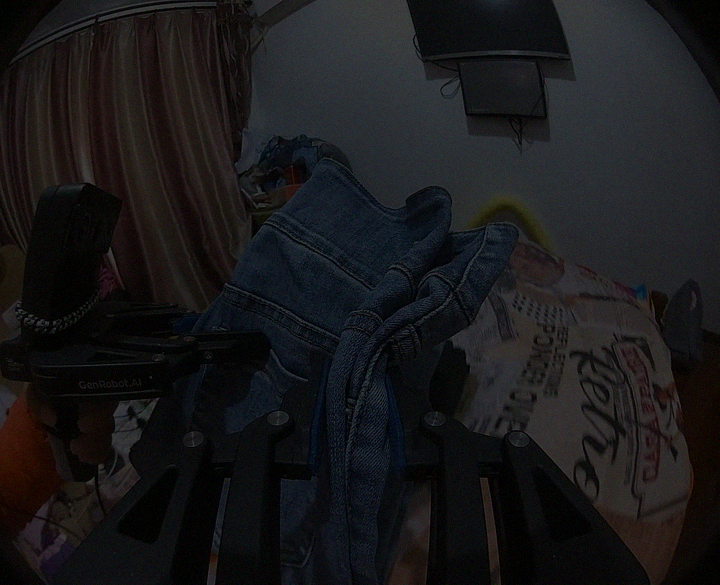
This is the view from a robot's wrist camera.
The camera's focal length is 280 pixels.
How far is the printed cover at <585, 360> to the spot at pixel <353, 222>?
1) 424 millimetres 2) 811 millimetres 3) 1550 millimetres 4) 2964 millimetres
1
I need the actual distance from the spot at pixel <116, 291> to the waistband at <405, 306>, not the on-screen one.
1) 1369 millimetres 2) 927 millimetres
1
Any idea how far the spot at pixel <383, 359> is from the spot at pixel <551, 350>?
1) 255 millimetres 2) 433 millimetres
2
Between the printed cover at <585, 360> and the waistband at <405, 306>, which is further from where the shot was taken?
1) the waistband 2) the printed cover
2
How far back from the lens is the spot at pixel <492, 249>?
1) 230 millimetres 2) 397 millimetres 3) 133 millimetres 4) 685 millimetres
3
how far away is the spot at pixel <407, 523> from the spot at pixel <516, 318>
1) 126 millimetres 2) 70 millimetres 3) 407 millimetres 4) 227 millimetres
3
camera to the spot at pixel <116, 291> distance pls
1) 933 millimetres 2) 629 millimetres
1
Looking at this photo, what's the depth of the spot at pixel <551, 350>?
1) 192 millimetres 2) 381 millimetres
2
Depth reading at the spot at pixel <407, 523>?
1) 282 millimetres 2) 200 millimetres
2
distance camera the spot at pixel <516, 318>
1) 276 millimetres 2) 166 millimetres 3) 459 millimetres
3
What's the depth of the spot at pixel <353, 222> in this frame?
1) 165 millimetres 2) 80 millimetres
1
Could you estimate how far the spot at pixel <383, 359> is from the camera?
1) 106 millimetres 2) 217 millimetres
1
